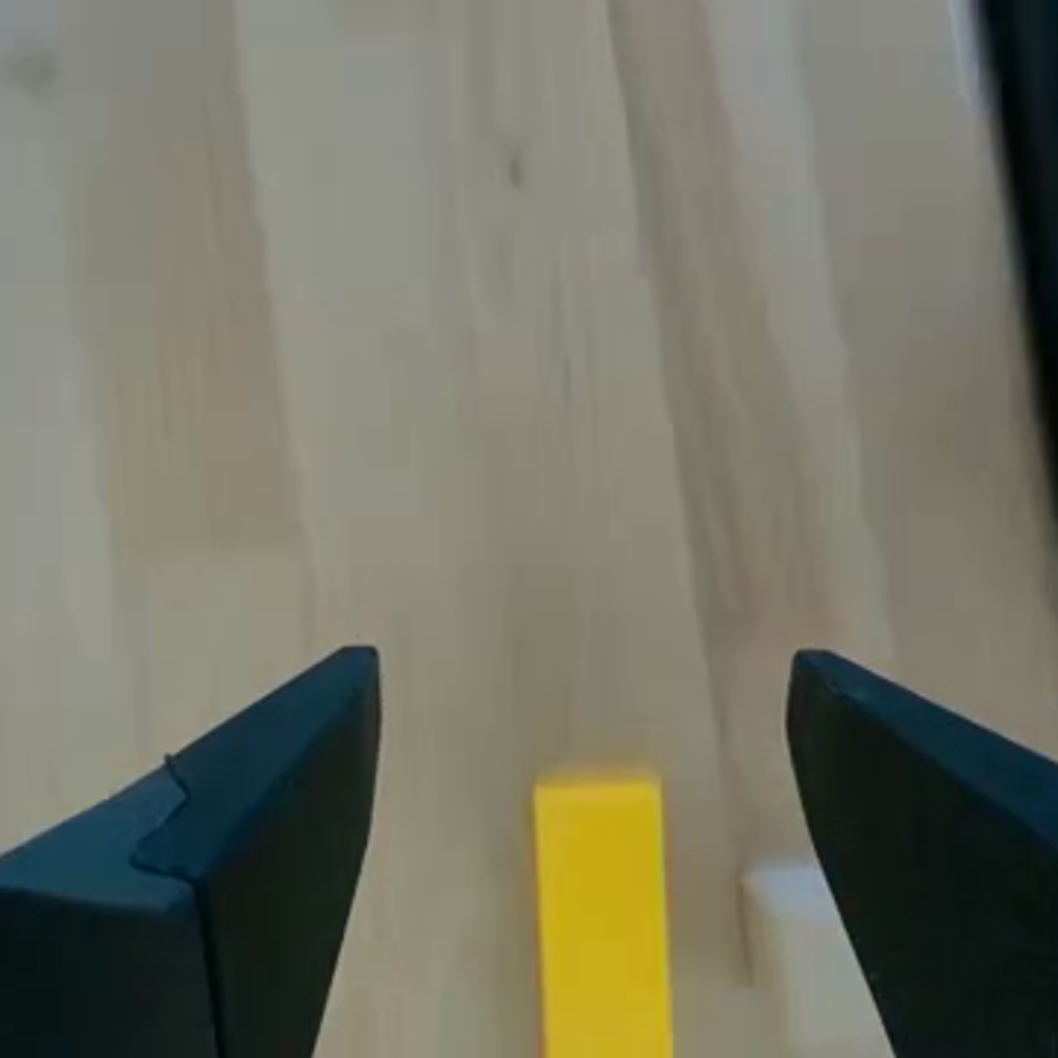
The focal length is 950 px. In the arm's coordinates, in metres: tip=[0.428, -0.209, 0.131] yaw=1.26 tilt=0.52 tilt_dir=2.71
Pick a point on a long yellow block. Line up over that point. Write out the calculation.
Long yellow block: at (601, 909)
Spot straight below the gripper: (497, 701)
Error right in the picture ≈ 0.026 m
Error up in the picture ≈ -0.052 m
Picture right, in the arm's axes = (cos(yaw), sin(yaw)) = (cos(1.26), sin(1.26)) = (0.306, 0.952)
Picture up, in the arm's axes = (-sin(yaw), cos(yaw)) = (-0.952, 0.306)
Move = error right × picture right + error up × picture up = 0.026 × (0.306, 0.952) + (-0.052) × (-0.952, 0.306) = (0.057, 0.009) m
Goal = tip + move = (0.428, -0.209) + (0.057, 0.009) = (0.485, -0.200) m
Distance to move = √(0.057² + 0.009²) = 0.058 m
Lined up before moving (within 0.02 m)? 0.058 ≥ 0.02, so no
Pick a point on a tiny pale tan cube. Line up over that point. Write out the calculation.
Tiny pale tan cube: at (786, 918)
Spot straight below the gripper: (497, 701)
Error right in the picture ≈ 0.077 m
Error up in the picture ≈ -0.056 m
Picture right, in the arm's axes = (cos(yaw), sin(yaw)) = (cos(1.26), sin(1.26)) = (0.306, 0.952)
Picture up, in the arm's axes = (-sin(yaw), cos(yaw)) = (-0.952, 0.306)
Move = error right × picture right + error up × picture up = 0.077 × (0.306, 0.952) + (-0.056) × (-0.952, 0.306) = (0.077, 0.056) m
Goal = tip + move = (0.428, -0.209) + (0.077, 0.056) = (0.505, -0.153) m
Distance to move = √(0.077² + 0.056²) = 0.095 m
Lined up before moving (within 0.02 m)? 0.095 ≥ 0.02, so no
